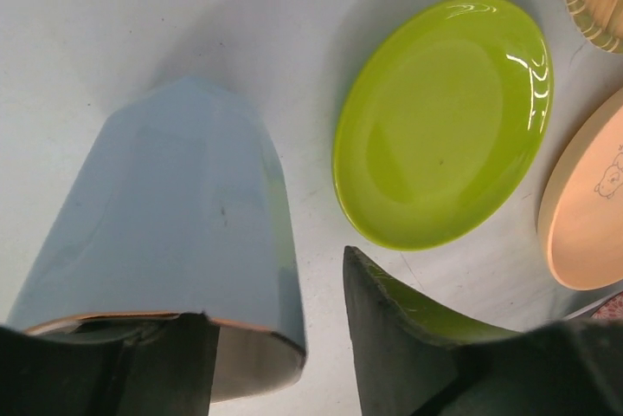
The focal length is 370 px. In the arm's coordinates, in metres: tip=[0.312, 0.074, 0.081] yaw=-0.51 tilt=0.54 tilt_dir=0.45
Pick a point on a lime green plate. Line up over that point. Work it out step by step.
Lime green plate: at (447, 107)
Where the gripper would land: (244, 189)
Error right in the image ~ 0.126 m
Error up in the image ~ 0.039 m
Image right, in the arm's axes = (cos(yaw), sin(yaw)) = (cos(-0.51), sin(-0.51)) = (0.873, -0.488)
Image up, in the arm's axes = (-sin(yaw), cos(yaw)) = (0.488, 0.873)
Move = error right * image right + error up * image up = 0.126 * (0.873, -0.488) + 0.039 * (0.488, 0.873) = (0.129, -0.027) m
New position = tip + move = (0.312, 0.074) + (0.129, -0.027) = (0.441, 0.047) m
Length of the move = sqrt(0.129**2 + (-0.027)**2) = 0.132 m
Lined up already (within 0.02 m)? 0.132 >= 0.02, so no
